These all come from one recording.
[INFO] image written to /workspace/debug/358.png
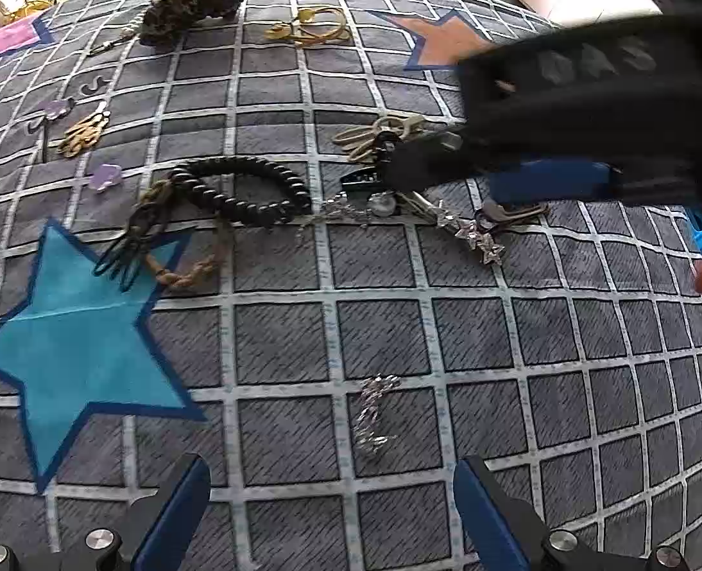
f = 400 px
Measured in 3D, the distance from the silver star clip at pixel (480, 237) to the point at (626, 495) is 16.1 cm.
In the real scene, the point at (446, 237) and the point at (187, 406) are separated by 14.2 cm, point to point.
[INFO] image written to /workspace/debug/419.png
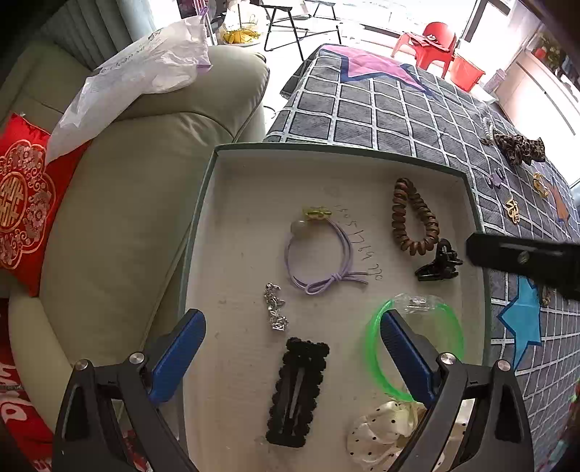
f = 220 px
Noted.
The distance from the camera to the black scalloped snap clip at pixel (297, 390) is 12.4 cm.
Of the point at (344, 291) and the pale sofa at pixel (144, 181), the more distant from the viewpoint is the pale sofa at pixel (144, 181).
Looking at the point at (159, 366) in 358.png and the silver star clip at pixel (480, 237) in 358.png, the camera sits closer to the point at (159, 366) in 358.png.
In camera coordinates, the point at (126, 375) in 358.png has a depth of 14.0 cm.
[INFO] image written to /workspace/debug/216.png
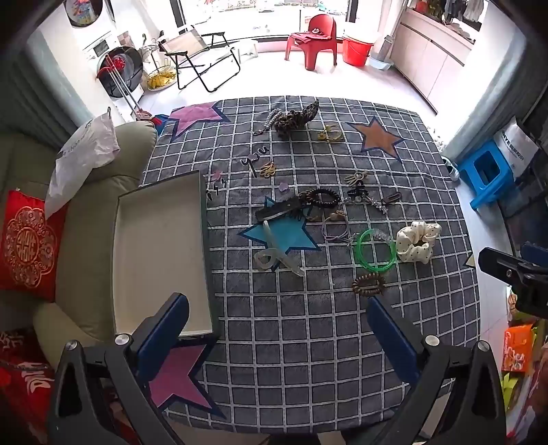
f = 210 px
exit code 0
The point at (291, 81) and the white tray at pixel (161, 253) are 168.6 cm apart.
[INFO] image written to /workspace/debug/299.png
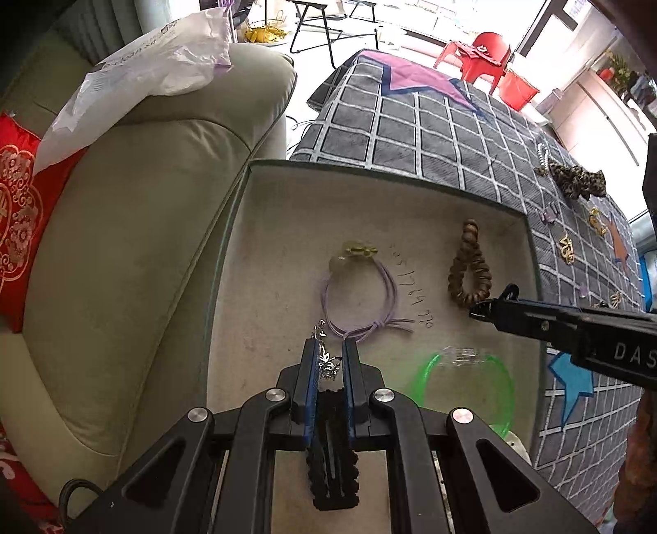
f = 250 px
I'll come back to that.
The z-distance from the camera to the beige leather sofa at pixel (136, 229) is 25.0 cm.
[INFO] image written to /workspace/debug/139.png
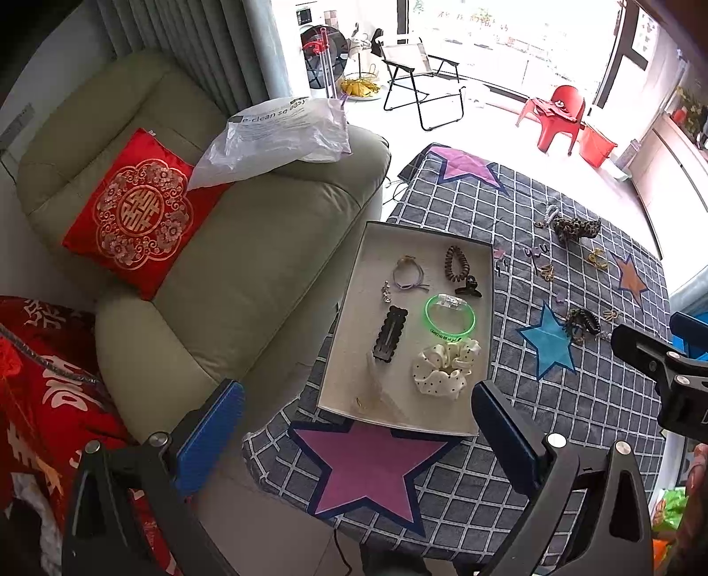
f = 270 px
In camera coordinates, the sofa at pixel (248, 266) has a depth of 56.0 cm.
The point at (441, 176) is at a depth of 51.2 cm.
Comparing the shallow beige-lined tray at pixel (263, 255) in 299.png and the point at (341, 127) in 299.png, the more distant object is the point at (341, 127) in 299.png.
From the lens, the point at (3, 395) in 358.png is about 12.5 cm away.
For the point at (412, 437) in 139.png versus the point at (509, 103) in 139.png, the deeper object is the point at (509, 103) in 139.png.
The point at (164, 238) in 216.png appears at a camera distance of 36.0 cm.
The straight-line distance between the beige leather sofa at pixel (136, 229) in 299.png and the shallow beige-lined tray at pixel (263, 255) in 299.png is 23.5 cm.
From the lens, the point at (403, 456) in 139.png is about 31.4 cm away.
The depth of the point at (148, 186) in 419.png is 28.5 cm.
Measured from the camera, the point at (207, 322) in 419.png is 13.8 cm away.
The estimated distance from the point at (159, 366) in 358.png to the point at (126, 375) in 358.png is 1.5 cm.
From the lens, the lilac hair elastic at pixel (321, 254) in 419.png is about 15.4 cm away.
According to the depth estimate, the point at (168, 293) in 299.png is 29.7 cm from the camera.
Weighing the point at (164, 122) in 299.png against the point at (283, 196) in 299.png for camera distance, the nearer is the point at (283, 196) in 299.png.
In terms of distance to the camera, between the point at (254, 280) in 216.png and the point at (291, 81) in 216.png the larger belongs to the point at (291, 81) in 216.png.
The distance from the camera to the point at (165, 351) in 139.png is 48.2 cm.
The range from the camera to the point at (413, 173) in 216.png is 39.8 cm.
